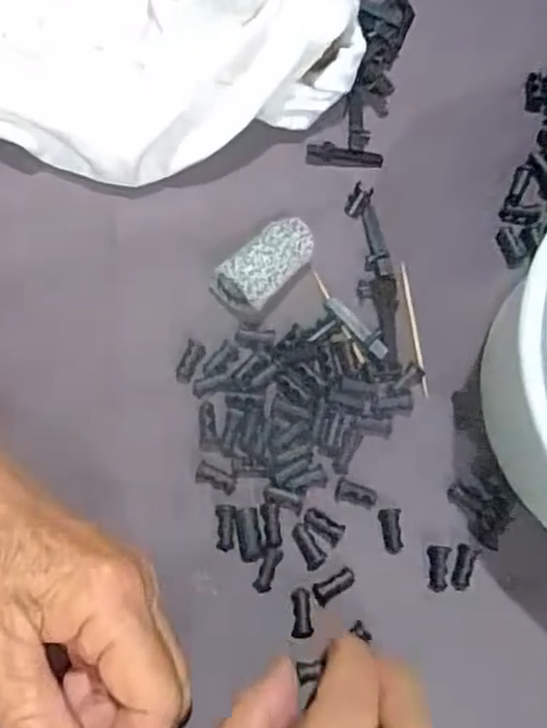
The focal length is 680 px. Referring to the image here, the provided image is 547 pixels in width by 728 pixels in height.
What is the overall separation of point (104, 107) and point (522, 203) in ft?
0.624

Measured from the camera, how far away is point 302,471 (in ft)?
0.919

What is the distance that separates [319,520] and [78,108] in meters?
0.199

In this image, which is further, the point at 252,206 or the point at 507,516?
the point at 252,206

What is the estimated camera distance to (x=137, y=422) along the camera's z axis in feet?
0.941

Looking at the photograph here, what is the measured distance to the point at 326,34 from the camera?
29.7 cm

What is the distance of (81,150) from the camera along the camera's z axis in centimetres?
29.0

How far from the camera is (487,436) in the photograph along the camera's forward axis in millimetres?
285

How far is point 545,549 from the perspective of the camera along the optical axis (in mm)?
278

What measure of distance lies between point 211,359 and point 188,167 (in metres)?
0.089

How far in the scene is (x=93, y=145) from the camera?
28.7 cm

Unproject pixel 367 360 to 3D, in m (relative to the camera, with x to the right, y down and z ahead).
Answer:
(0.040, -0.001, 0.293)

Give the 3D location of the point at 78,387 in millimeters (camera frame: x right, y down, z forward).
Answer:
(-84, 10, 287)

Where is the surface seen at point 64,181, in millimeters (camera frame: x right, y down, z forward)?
(-96, -83, 306)

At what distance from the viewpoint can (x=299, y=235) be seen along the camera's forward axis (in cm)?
29.7

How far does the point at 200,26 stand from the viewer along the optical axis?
0.918ft

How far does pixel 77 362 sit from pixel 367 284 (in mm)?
131

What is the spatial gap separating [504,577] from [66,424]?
191 mm
